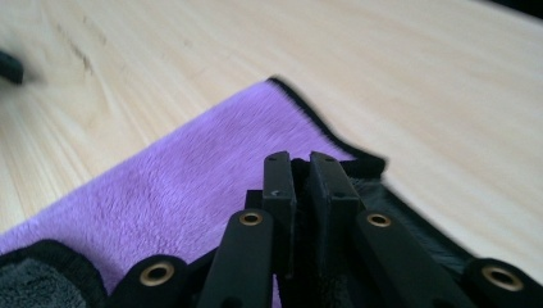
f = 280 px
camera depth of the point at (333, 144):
166 mm
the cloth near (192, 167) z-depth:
151 mm
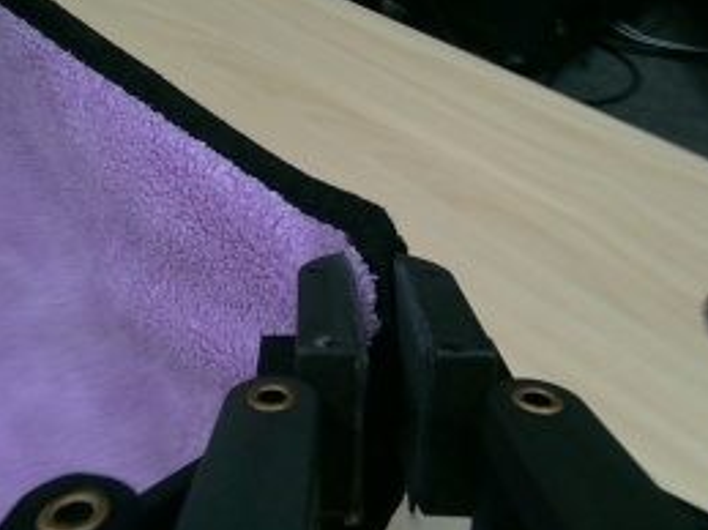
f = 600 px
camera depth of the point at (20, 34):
158 mm
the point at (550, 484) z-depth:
56 mm
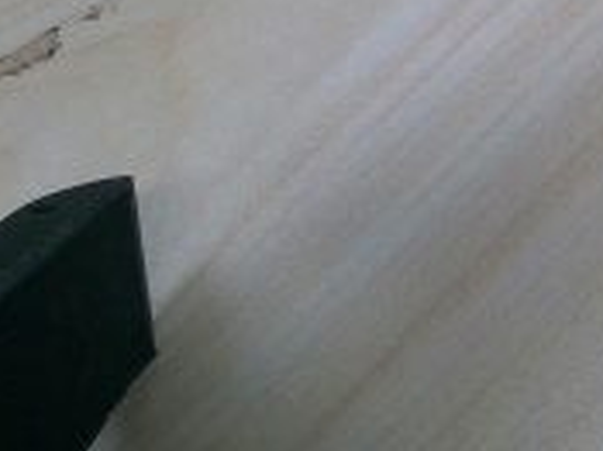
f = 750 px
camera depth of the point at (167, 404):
102 mm
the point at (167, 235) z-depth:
111 mm
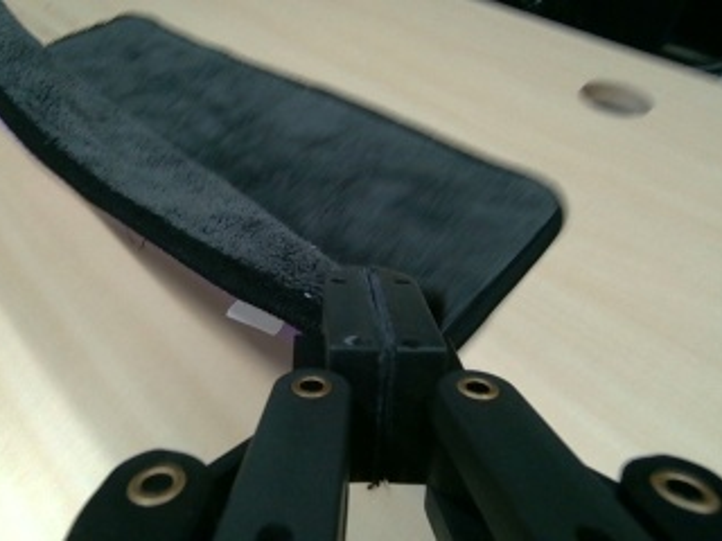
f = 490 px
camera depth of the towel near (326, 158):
294 mm
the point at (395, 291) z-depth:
104 mm
